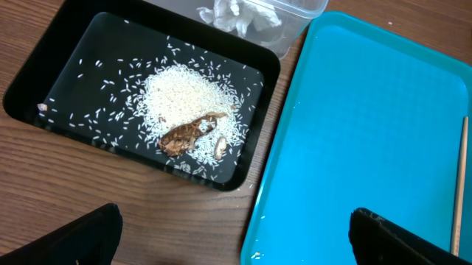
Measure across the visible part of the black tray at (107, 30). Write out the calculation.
True size ≈ 26.9 cm
Opposite edges: (37, 45), (261, 124)
Size in the image = √((261 - 37)² + (124 - 45)²) = 238 px
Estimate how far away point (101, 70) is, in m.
0.303
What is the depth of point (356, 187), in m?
0.323
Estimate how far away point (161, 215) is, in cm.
28.0
